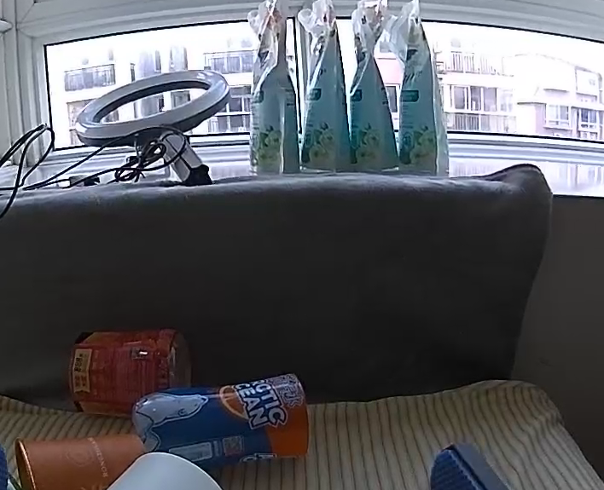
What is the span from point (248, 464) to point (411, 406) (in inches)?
6.04

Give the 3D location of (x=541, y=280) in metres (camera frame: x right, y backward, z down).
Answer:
(0.250, -0.507, 0.031)

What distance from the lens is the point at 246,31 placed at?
121.4cm

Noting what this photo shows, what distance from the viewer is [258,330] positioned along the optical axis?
495mm

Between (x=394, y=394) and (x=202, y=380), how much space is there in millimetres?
196

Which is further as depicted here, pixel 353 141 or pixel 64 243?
pixel 353 141

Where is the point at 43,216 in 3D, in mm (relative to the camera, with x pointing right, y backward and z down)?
(-243, -459, -32)

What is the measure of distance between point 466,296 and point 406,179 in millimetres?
127

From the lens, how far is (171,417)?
1.140 ft

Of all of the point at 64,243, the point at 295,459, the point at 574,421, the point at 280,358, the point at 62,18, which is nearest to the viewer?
the point at 295,459

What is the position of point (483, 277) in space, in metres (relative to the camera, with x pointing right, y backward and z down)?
(0.180, -0.498, 0.028)

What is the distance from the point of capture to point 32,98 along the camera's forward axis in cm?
116.6

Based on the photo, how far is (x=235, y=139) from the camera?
115.8cm

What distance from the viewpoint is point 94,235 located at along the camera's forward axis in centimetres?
46.6

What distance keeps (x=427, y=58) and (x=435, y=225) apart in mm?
249

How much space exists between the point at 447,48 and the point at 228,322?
104.1 centimetres

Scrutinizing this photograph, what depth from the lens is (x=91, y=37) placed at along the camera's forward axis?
118.2 centimetres

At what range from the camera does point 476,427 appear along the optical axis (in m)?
0.410

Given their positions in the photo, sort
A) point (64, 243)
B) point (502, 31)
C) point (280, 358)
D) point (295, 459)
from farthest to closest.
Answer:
1. point (502, 31)
2. point (280, 358)
3. point (64, 243)
4. point (295, 459)

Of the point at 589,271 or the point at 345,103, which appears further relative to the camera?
the point at 345,103

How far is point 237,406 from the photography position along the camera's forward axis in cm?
36.3

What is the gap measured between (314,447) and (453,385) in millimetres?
196

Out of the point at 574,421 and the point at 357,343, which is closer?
the point at 357,343
